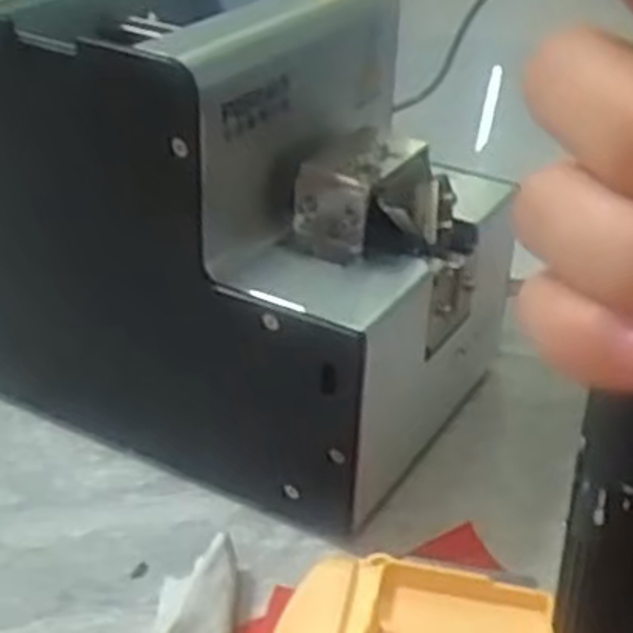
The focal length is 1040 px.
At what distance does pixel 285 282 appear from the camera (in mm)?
313

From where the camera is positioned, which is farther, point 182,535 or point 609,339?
point 182,535

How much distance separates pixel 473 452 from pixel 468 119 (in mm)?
206

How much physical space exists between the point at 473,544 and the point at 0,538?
0.150 metres

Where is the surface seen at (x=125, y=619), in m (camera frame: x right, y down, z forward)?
(-0.055, 0.088, 0.306)

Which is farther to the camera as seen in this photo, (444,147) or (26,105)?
(444,147)

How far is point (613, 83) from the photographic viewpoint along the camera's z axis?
0.488 ft

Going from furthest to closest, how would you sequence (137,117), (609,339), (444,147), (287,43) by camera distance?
(444,147) → (287,43) → (137,117) → (609,339)

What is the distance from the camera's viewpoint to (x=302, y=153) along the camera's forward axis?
1.121 ft

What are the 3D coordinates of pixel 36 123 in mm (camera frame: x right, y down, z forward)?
(-86, -59, 323)

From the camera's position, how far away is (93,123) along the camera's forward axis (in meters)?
0.309

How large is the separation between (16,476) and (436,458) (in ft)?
0.479

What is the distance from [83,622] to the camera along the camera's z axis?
0.305 metres

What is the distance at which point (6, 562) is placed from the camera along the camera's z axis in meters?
0.325

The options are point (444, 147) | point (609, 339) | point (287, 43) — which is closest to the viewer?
point (609, 339)

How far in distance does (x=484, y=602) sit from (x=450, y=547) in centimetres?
9.8

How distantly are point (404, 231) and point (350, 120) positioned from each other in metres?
0.053

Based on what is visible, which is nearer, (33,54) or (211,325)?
(33,54)

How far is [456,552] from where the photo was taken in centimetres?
33.4

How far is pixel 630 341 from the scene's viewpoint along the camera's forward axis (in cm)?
15.1

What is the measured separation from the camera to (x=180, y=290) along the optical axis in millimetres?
335

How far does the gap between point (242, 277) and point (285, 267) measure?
0.050 ft

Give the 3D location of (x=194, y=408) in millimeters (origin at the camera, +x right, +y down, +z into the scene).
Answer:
(-41, 31, 353)
